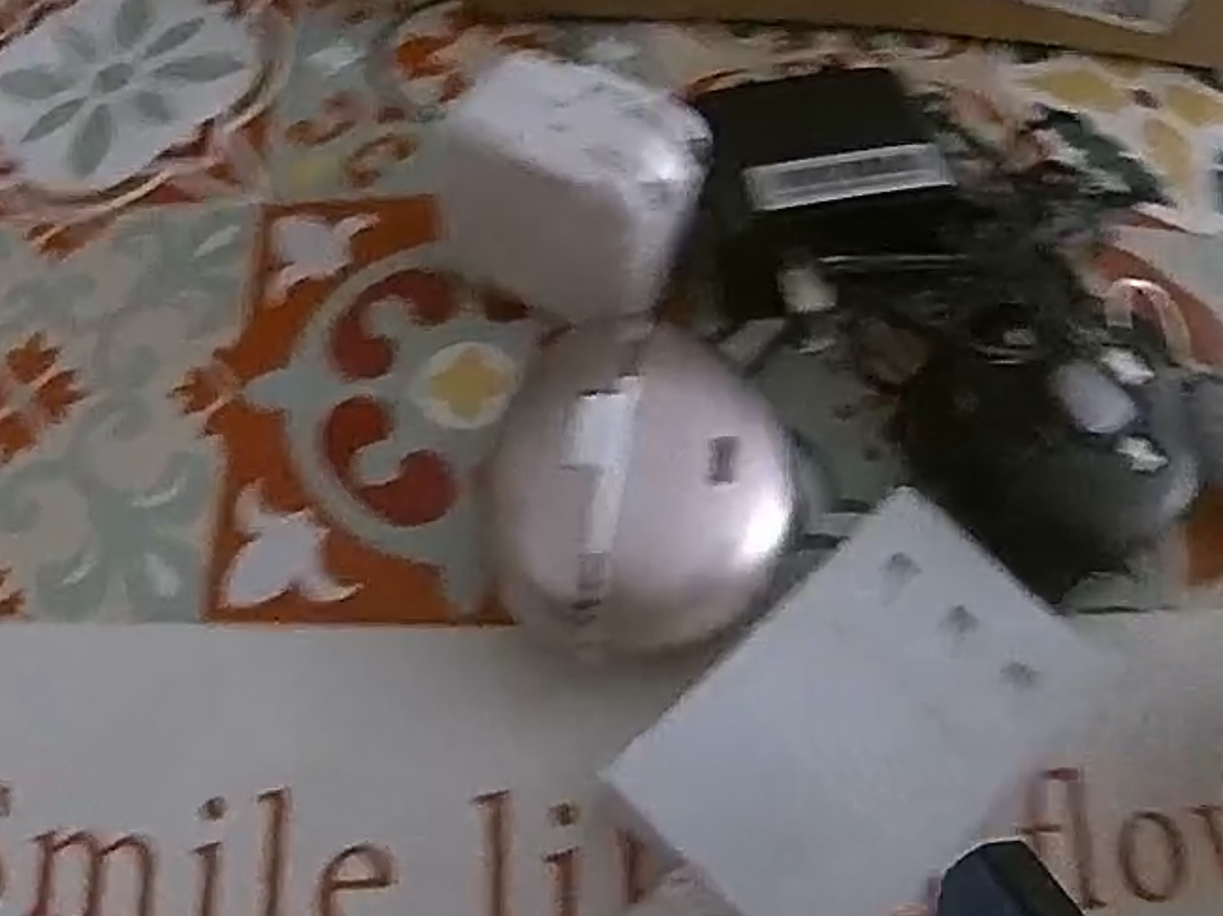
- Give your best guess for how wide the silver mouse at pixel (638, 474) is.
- About 4.9 cm
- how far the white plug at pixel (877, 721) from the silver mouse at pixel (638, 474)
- About 5.5 cm
